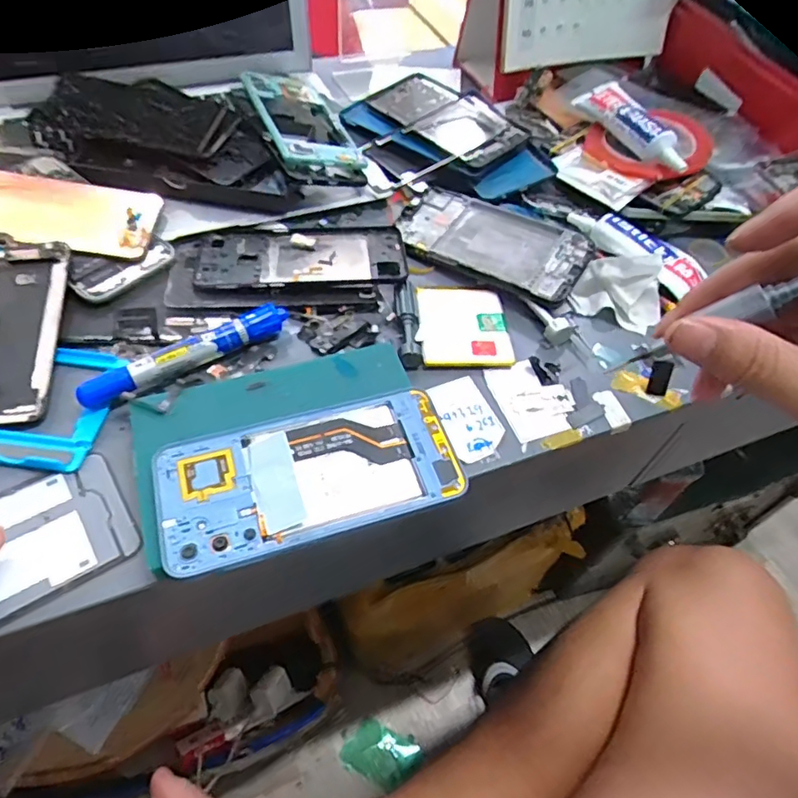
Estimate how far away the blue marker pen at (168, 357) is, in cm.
35.7
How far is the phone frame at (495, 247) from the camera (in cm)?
44.0
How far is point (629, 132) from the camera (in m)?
0.494
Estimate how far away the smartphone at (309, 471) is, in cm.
30.0
